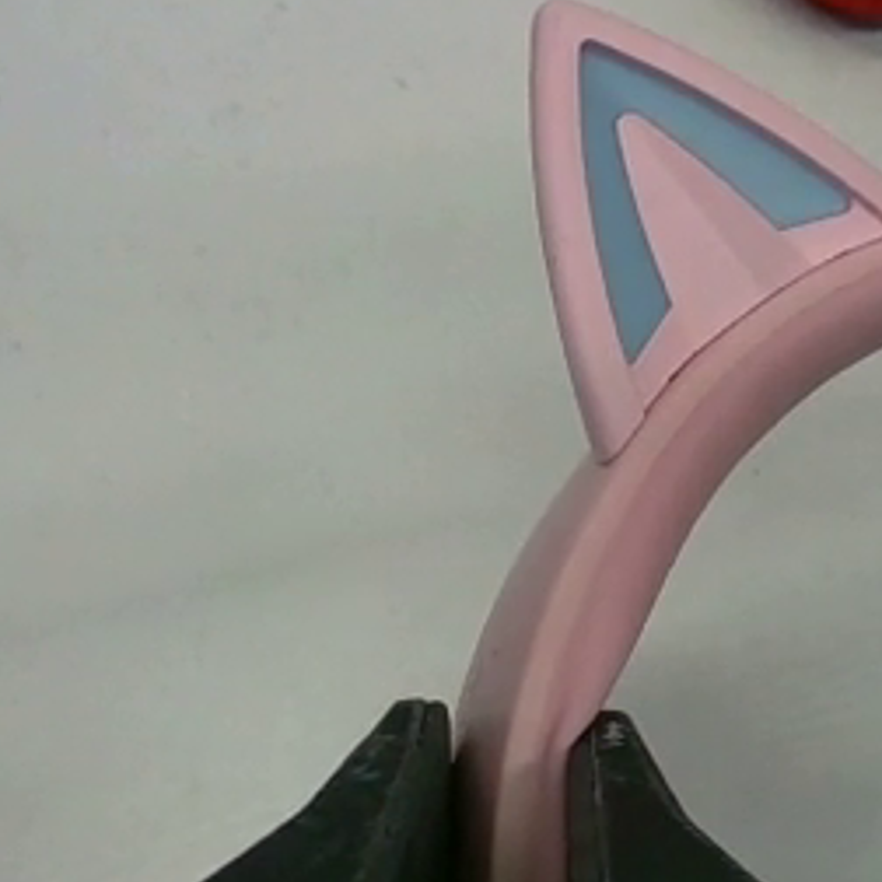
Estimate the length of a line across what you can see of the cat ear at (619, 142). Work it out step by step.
Real size ≈ 3.8 cm
Opposite edges: (536, 31), (747, 314)
Size in pixels = sqrt((747 - 536)^2 + (314 - 31)^2) = 353 px
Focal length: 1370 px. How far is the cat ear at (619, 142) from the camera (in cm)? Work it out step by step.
Distance from the camera = focal length * real size / size in pixels = 1370 * 3.8 / 353 = 14.7 cm
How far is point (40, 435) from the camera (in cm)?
38.8
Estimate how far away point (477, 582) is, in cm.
40.4
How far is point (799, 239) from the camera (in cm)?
14.9
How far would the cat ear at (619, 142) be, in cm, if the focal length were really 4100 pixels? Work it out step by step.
Distance from the camera = focal length * real size / size in pixels = 4100 * 3.8 / 353 = 44.1 cm
